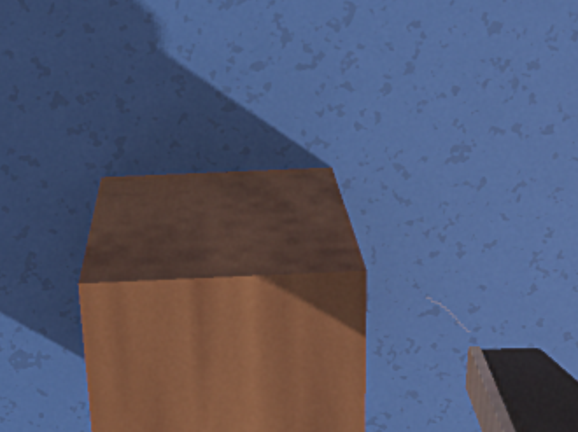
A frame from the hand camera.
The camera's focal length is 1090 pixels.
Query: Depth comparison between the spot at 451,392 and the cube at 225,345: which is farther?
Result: the spot at 451,392
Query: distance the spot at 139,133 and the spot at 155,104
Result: 0.5 cm
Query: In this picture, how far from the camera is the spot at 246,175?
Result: 14.0 cm
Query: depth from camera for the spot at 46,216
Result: 14.2 cm
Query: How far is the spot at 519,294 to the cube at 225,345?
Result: 5.2 cm
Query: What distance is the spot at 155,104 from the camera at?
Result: 13.7 cm
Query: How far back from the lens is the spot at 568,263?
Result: 15.1 cm
